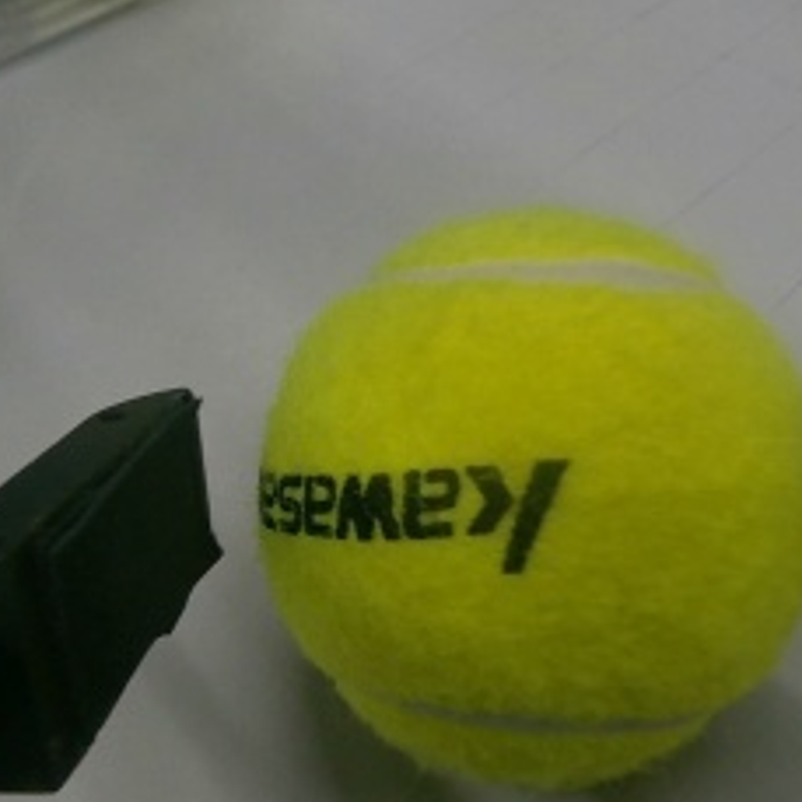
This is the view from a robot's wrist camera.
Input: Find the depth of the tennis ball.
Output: Along the camera's viewing axis, the tennis ball is 66 mm out.
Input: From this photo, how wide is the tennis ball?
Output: The tennis ball is approximately 58 mm in width.
